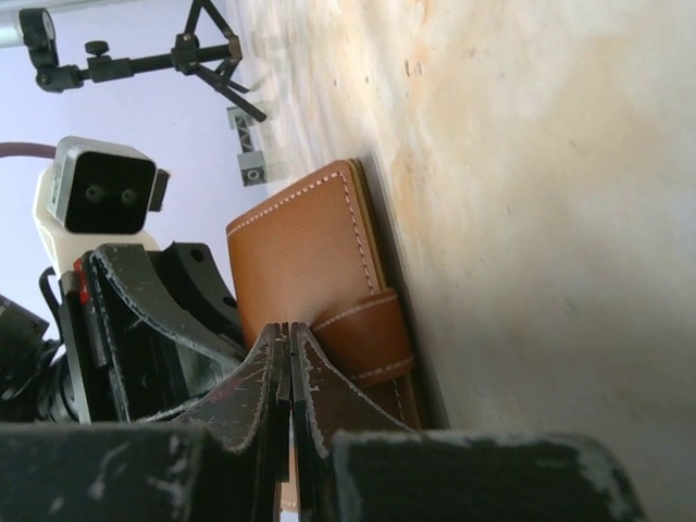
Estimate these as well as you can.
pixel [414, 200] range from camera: 114 mm
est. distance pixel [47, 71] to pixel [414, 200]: 466 mm
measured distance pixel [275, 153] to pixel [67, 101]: 469 mm
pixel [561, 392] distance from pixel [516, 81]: 46 mm
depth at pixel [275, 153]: 420 mm
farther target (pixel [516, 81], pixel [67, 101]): pixel [67, 101]
